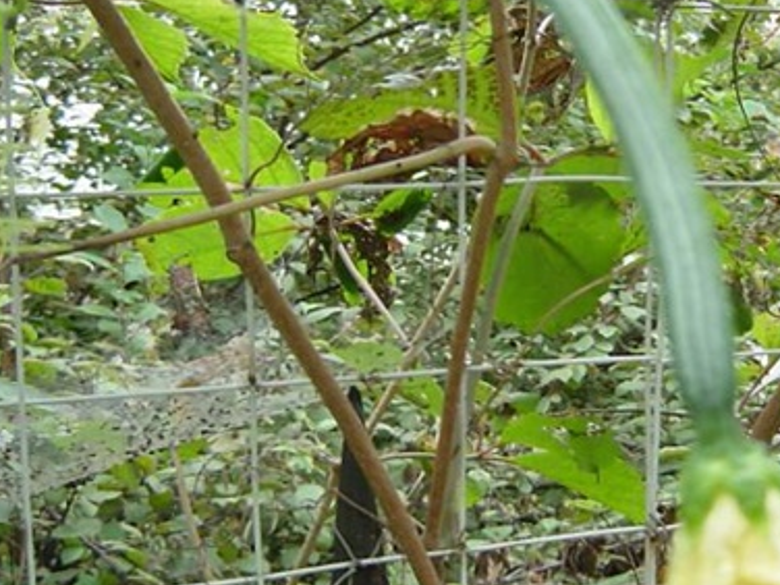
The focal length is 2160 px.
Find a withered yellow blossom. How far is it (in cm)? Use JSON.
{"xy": [733, 561], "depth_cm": 61.3}
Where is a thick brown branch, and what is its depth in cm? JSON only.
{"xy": [266, 289], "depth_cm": 100.9}
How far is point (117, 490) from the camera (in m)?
1.582
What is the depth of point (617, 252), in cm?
119.4
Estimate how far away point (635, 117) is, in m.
0.605
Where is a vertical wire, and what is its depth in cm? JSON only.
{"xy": [17, 326], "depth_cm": 101.5}
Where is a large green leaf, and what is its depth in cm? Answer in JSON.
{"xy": [563, 252], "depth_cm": 118.9}
